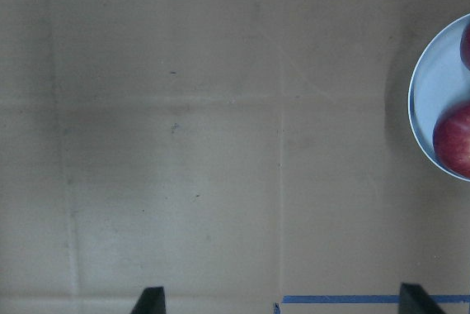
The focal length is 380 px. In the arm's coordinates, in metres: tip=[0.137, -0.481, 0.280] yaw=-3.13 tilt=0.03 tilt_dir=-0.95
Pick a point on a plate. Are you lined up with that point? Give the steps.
Plate: pixel (427, 97)
Where the gripper would land: (268, 187)
Offset right in the picture ≈ 0.175 m
Offset up in the picture ≈ 0.096 m
Picture right, in the arm's axes = (cos(yaw), sin(yaw)) = (cos(-3.13), sin(-3.13)) = (-1.000, -0.012)
Picture up, in the arm's axes = (-sin(yaw), cos(yaw)) = (0.012, -1.000)
Move = offset right * picture right + offset up * picture up = 0.175 * (-1.000, -0.012) + 0.096 * (0.012, -1.000) = (-0.174, -0.098) m
Target = tip + move = (0.137, -0.481) + (-0.174, -0.098) = (-0.037, -0.579) m
Distance to move = sqrt((-0.174)^2 + (-0.098)^2) = 0.200 m
Lined up (within 0.02 m)? 0.200 >= 0.02, so no
